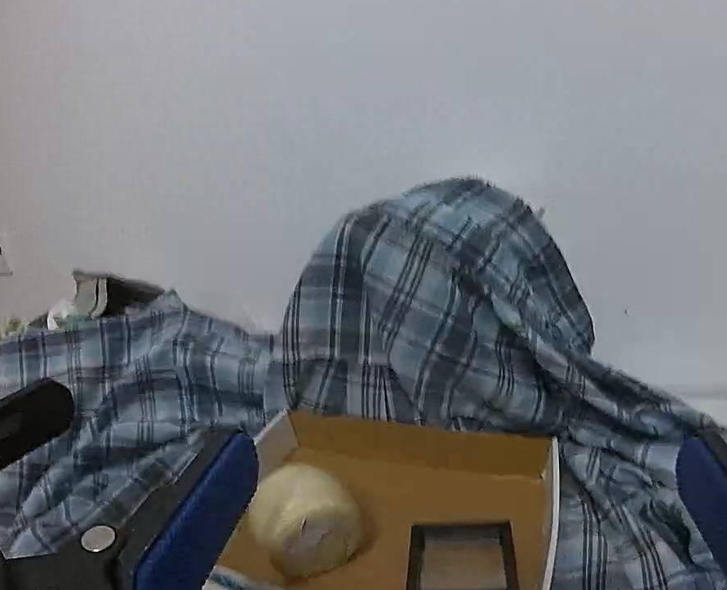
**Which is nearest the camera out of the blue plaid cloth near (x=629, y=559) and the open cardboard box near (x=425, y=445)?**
The blue plaid cloth is nearer the lens.

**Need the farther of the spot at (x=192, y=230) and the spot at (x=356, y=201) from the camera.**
The spot at (x=192, y=230), it's more distant.

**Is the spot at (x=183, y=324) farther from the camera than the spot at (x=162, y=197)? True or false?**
False.

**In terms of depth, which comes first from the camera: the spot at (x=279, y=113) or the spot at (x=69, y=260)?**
Closer: the spot at (x=279, y=113)

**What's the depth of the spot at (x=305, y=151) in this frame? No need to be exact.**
The depth is 55 cm.

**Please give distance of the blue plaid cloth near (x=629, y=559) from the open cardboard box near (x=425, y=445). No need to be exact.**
Around 19 cm, point to point.

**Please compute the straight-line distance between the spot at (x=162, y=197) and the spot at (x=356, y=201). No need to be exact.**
The distance is about 29 cm.

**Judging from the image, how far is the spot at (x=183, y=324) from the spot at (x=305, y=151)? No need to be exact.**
Estimated: 23 cm.

